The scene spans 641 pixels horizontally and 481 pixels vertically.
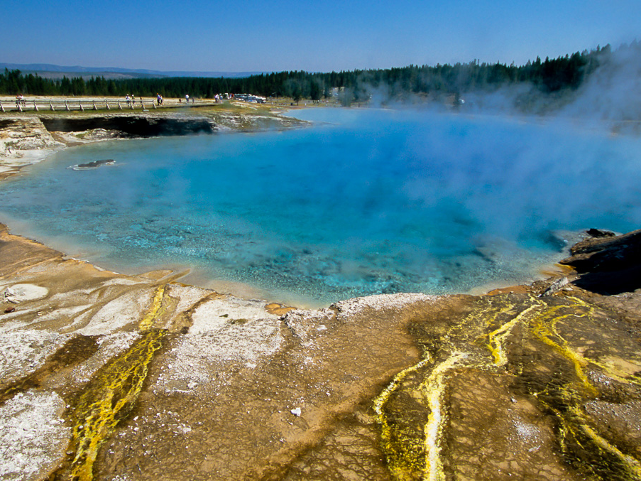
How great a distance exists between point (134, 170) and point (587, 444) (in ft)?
70.1

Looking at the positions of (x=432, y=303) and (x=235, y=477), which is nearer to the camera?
(x=235, y=477)

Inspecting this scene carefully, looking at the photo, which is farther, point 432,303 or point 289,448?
point 432,303

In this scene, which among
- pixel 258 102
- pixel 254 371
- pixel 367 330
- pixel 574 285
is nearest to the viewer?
pixel 254 371

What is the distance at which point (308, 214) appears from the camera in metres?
14.7

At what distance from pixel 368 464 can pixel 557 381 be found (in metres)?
2.98

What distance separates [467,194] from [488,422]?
14.5 m

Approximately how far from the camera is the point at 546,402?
4660mm

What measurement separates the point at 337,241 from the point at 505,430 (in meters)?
8.06

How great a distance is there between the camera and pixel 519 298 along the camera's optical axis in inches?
314

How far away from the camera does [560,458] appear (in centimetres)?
388

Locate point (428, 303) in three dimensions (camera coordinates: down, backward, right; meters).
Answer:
(1.33, -7.71, 2.27)

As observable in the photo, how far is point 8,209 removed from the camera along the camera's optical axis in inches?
532

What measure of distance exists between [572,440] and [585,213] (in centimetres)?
1365

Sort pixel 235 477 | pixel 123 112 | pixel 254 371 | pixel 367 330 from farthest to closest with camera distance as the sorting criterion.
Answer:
pixel 123 112, pixel 367 330, pixel 254 371, pixel 235 477

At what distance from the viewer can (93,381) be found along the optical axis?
5326 millimetres

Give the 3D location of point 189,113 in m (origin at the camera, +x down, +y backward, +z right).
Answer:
(-11.26, -32.60, -11.63)

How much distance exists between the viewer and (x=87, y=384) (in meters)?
5.28

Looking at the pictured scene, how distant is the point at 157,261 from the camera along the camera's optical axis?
32.5ft

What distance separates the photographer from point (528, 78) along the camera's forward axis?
43645mm

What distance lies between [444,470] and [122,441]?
3.60 meters

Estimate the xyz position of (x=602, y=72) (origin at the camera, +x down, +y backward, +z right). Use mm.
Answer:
(-11130, -24366, 18721)

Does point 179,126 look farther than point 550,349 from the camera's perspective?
Yes
